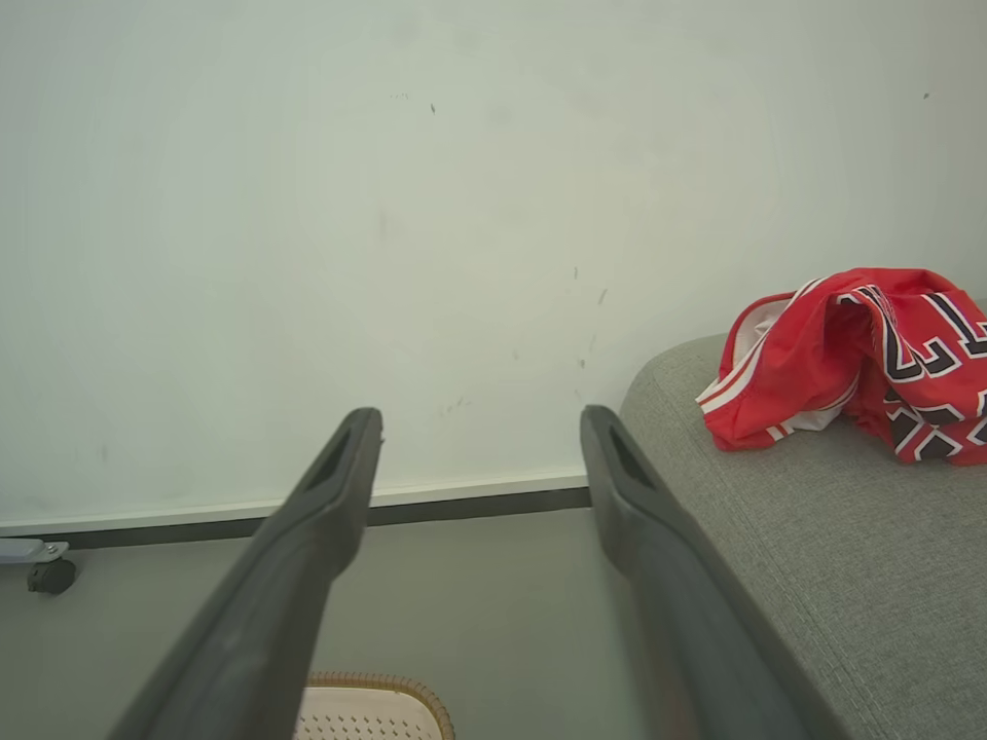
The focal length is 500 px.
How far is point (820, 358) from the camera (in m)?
0.293
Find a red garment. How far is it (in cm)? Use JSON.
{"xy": [875, 345], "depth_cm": 27.0}
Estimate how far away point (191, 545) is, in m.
0.853
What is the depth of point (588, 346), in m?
0.686
